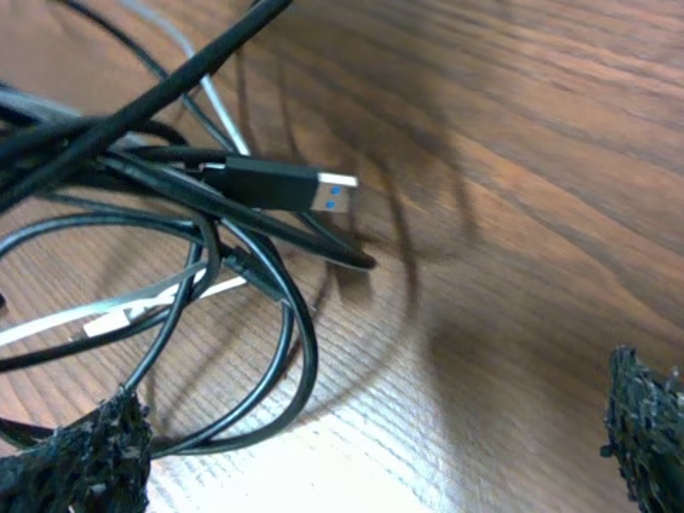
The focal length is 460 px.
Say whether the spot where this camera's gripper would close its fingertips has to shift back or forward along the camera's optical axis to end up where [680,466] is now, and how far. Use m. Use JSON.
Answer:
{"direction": "back", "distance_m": 0.029}

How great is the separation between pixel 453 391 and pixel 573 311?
0.049 m

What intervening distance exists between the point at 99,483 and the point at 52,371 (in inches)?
6.86

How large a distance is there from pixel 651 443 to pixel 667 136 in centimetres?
12.9

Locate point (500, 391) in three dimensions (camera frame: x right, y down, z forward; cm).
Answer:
(5.4, 4.6, 15.5)

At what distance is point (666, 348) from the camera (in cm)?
14.1

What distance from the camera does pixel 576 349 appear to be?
5.91 inches

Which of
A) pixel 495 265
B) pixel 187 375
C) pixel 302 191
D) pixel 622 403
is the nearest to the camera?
pixel 622 403

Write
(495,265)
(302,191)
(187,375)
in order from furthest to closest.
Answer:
(187,375) → (495,265) → (302,191)

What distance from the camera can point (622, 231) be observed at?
0.154 metres

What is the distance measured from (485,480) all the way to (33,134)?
15.7 centimetres

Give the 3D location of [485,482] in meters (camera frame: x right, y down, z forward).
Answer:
(0.047, 0.074, 0.150)

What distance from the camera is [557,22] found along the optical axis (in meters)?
0.182

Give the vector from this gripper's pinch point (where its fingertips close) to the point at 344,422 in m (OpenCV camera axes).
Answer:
(-0.003, 0.027, 0.077)

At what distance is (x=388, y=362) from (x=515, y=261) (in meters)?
0.059

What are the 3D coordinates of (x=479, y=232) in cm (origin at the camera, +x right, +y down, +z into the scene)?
(5.2, -0.9, 17.2)

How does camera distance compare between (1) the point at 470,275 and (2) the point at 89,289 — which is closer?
(1) the point at 470,275

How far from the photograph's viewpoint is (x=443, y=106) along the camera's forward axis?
0.626 ft

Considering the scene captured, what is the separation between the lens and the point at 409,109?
19.6 cm

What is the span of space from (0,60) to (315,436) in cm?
32.9

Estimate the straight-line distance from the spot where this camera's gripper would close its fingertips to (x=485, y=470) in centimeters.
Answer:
8.0

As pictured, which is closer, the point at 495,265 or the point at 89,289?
the point at 495,265

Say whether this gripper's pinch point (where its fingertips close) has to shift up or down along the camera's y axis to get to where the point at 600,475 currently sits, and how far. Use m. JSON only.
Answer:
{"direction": "down", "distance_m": 0.033}

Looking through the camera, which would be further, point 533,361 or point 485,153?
point 485,153

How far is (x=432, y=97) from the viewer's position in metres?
0.194

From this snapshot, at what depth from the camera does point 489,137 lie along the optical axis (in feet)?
0.591

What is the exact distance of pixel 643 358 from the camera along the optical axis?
14.3 cm
